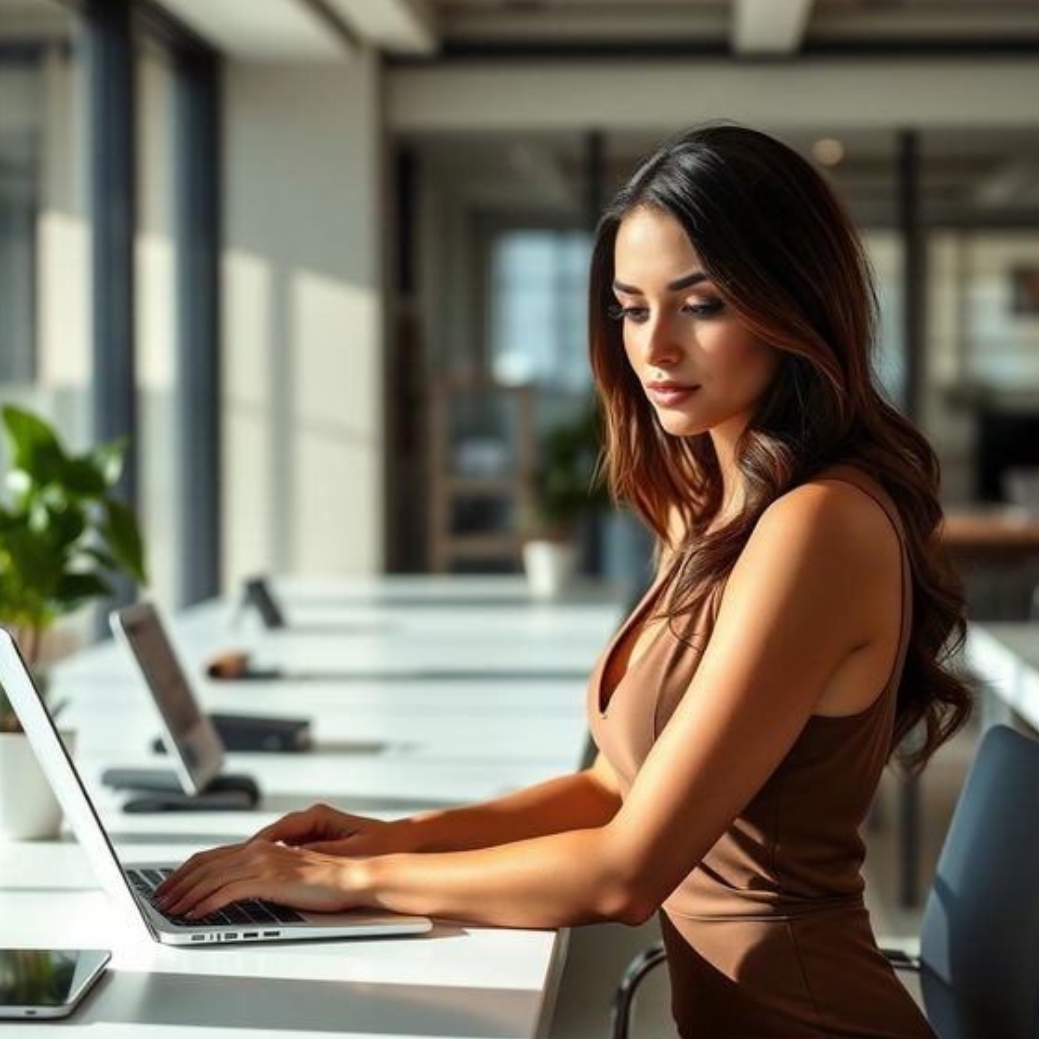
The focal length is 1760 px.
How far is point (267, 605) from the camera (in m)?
4.348
